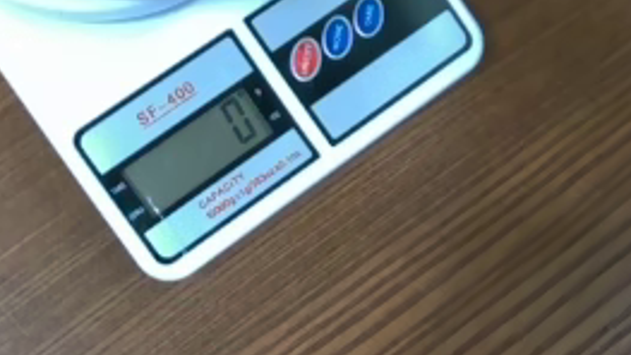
Is the gap between the camera and the spot at pixel column 176, row 157 smaller than 100mm?
no
how about the spot at pixel column 13, row 137, is it farther than 400mm from the camera
no
Please verify whether the lens is less than 490mm from the spot at pixel column 332, row 125.
yes
camera to the spot at pixel column 337, row 130 distance pls
Measure in millimeters. A rough figure will do.
around 279mm
Now find how far the spot at pixel column 505, row 159 is from the spot at pixel column 337, row 130. Measure in millimeters. A rough figure will do.
around 70mm
From this vantage point, how far off is the spot at pixel column 298, row 226 (millimeters)? A rough figure will do.
around 289mm
